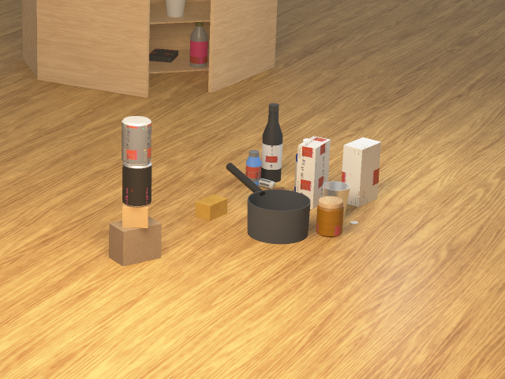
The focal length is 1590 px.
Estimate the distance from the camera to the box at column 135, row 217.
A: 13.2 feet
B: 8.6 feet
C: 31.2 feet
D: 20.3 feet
A
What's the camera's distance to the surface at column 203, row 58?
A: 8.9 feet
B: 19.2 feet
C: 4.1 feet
B
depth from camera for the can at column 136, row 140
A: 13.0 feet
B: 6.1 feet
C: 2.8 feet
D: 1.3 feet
A
